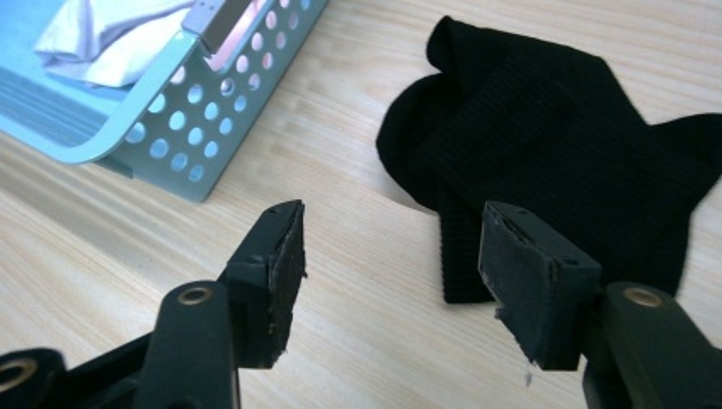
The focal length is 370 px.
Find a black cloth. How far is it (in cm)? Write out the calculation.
Location: (518, 130)
Edges: (381, 126), (687, 241)
Size in the image = √((687 - 381)² + (241 - 126)²) = 327 px
True size ≈ 14.5 cm
Depth = focal length · true size / size in the image = 370 · 14.5 / 327 = 16.4 cm
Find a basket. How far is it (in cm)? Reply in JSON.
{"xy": [160, 130], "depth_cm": 16.0}
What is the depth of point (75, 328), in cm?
20.3
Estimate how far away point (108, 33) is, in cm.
23.7
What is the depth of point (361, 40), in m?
0.23
